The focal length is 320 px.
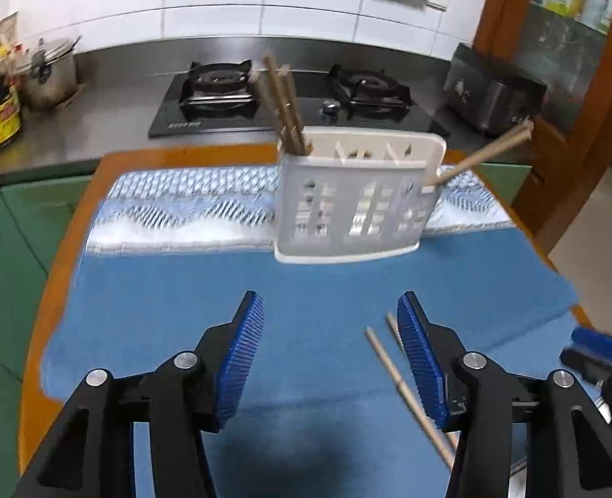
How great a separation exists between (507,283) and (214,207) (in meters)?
0.423

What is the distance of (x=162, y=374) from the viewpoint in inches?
2.85

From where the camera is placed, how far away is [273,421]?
258 millimetres

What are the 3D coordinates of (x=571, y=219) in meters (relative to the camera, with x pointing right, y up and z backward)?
(1.028, 0.088, -0.908)

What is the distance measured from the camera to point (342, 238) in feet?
1.175

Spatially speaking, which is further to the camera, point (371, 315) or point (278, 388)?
point (371, 315)

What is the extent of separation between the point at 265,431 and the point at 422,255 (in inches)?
11.49

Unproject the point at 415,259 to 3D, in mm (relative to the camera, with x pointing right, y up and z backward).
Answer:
(143, -15, -399)

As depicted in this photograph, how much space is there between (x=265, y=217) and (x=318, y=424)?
0.266 metres

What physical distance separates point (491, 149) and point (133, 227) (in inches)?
17.12

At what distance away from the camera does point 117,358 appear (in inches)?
10.22

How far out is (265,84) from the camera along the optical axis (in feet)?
0.672

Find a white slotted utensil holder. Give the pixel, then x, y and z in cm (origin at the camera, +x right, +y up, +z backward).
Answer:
(359, 200), at (5.4, 4.9, -31.6)

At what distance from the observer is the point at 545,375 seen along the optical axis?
0.951 feet

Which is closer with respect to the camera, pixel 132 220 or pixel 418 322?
pixel 418 322

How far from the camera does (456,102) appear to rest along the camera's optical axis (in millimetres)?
831

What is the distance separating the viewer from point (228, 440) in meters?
0.241

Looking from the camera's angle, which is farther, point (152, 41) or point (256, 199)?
point (152, 41)
